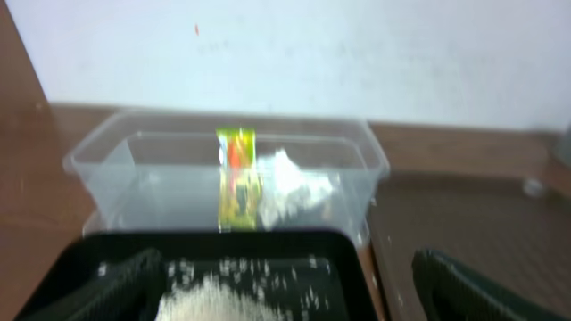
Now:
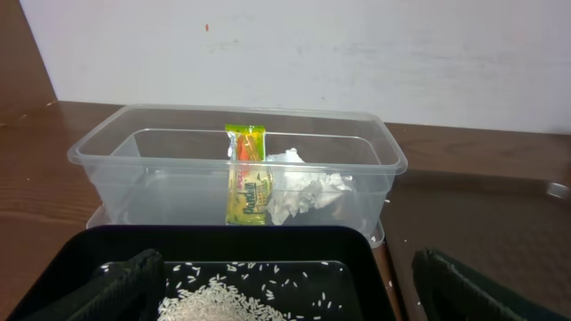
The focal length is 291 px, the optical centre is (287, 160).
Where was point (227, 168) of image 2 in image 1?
[219, 173]
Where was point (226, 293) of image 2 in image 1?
[219, 292]
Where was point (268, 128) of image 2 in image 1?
[258, 131]
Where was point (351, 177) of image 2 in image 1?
[338, 180]
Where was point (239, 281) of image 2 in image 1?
[231, 280]
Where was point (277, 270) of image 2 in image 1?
[267, 269]
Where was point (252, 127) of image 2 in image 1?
[242, 131]
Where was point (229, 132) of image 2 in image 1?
[220, 136]
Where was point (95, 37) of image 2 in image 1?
[84, 39]
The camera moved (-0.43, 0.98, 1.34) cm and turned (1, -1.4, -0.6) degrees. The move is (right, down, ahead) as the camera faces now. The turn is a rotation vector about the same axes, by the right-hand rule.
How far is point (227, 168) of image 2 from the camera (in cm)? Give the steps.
Same point in image 1: (219, 173)
Lens distortion: small
Corrected for the turn = (219, 173) rotated by (-1, 1.4, 0.6) degrees = (226, 177)
Disparity in y = 177 - 168 = 9 px, too small to triangulate
Estimated depth ≈ 25.9 cm
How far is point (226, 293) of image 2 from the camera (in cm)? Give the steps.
Same point in image 1: (219, 292)
Lens distortion: small
Corrected for the turn = (219, 292) rotated by (-1, 1.4, 0.6) degrees = (225, 297)
Disparity in y = 297 - 293 = 4 px, too small to triangulate
Estimated depth ≈ 25.8 cm
